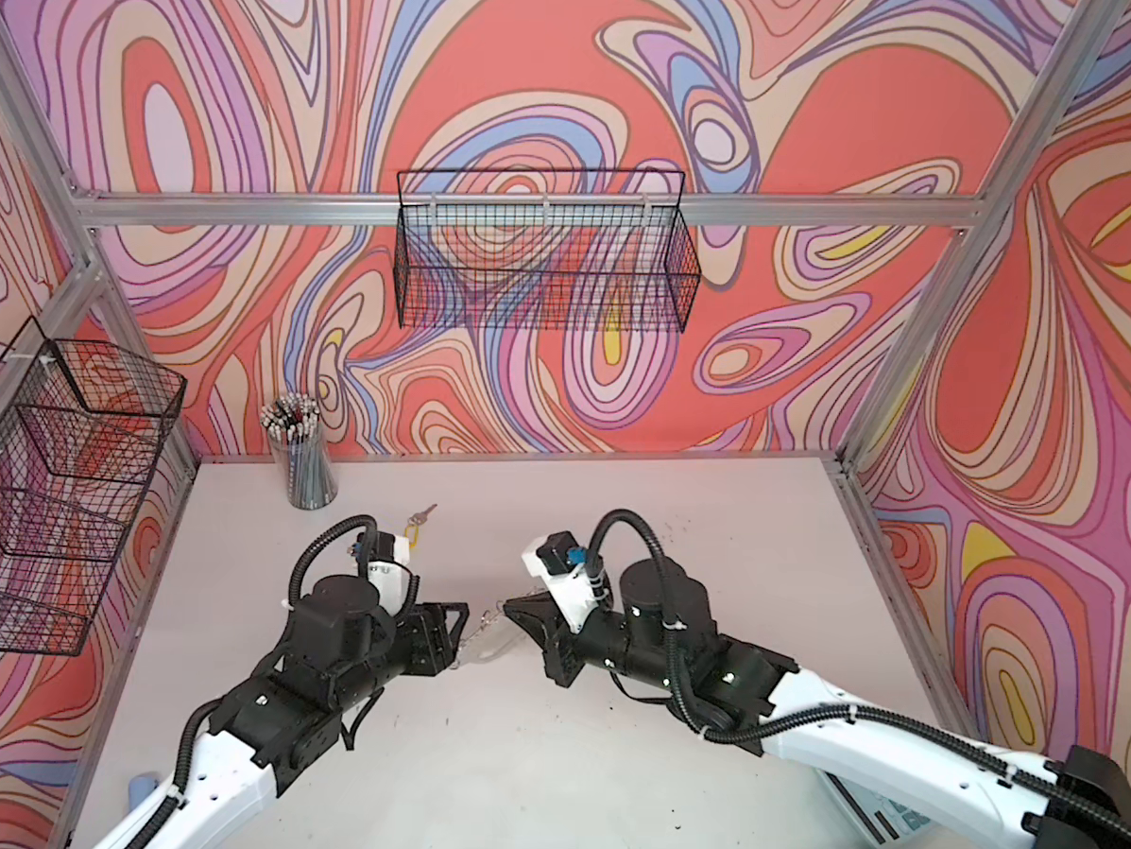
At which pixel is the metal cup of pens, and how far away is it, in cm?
(294, 424), 103.6 cm
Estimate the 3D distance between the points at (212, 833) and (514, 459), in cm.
90.7
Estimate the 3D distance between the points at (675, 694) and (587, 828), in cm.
35.3
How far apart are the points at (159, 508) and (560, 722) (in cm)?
76.5
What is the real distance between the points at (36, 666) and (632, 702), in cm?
72.5
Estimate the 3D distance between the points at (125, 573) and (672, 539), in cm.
86.4
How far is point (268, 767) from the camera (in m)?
0.52
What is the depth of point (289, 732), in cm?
53.3
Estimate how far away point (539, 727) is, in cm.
92.0
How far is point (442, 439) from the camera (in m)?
1.26
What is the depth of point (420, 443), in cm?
126.6
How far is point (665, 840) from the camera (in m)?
0.83
